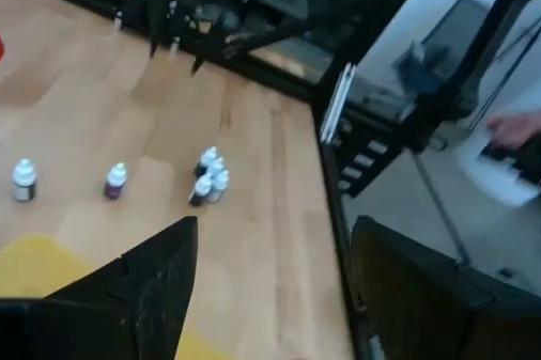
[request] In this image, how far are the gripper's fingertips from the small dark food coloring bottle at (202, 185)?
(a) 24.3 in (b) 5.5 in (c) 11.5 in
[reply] (c) 11.5 in
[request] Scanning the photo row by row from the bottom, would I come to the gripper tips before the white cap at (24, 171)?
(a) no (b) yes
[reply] (b) yes
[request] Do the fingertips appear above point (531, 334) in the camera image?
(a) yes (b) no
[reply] (a) yes
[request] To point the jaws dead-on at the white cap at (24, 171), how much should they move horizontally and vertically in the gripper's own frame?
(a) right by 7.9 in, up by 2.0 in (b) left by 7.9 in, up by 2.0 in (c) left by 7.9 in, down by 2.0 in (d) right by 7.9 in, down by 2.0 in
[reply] (c) left by 7.9 in, down by 2.0 in
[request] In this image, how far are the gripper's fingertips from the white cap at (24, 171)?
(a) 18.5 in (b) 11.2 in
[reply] (b) 11.2 in
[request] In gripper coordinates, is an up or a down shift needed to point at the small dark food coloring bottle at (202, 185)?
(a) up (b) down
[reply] (b) down
